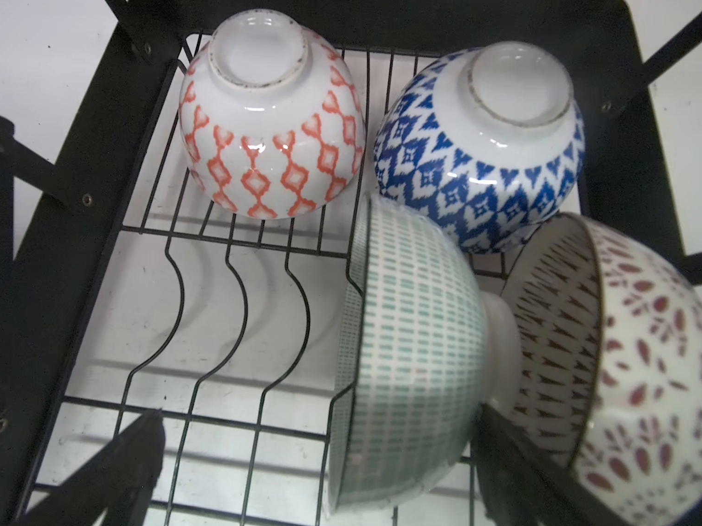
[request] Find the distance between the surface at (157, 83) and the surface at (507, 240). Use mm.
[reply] 248 millimeters
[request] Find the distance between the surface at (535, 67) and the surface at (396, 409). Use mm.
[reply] 149 millimeters
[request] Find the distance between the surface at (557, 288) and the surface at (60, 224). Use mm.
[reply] 243 millimeters
